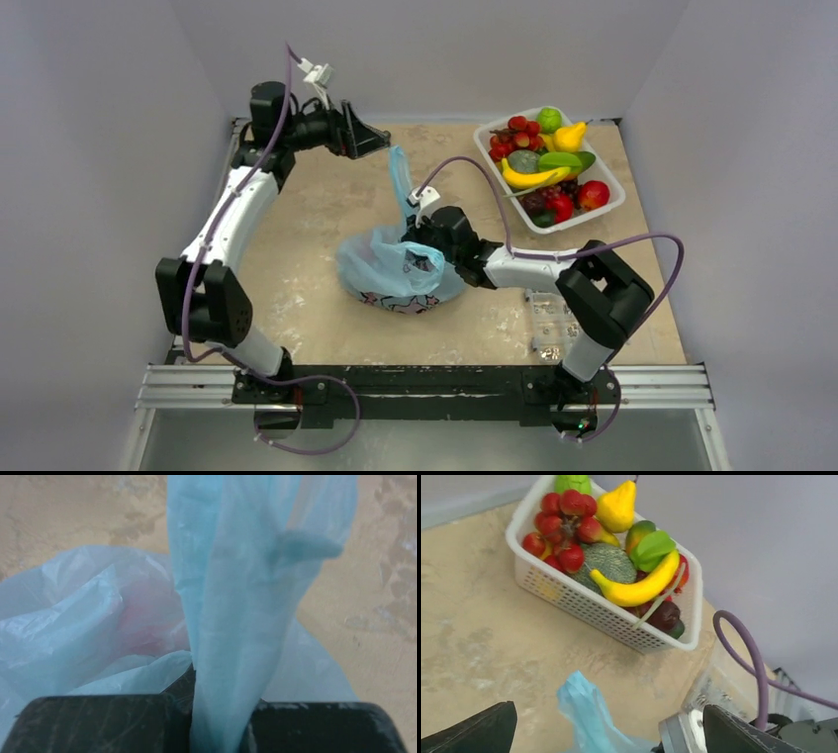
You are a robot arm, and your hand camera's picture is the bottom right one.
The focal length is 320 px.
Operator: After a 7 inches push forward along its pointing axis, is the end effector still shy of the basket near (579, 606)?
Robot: yes
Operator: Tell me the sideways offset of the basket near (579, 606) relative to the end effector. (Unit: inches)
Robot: 2.6 left
